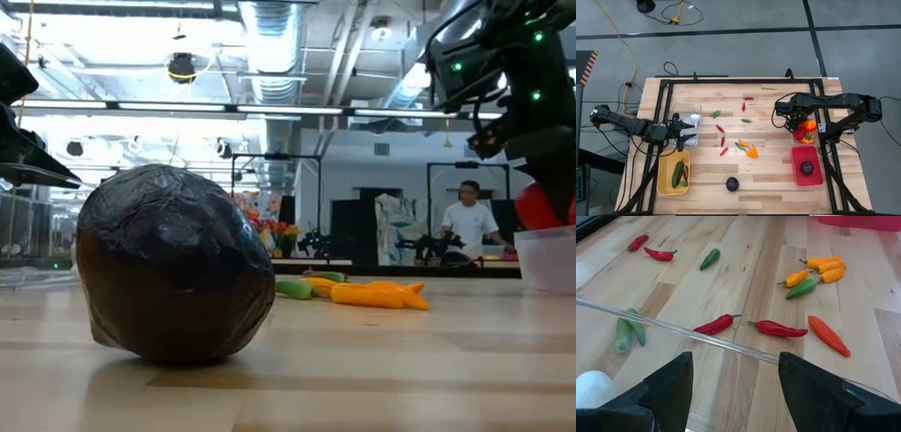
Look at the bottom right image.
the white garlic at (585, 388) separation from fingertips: 107 mm.
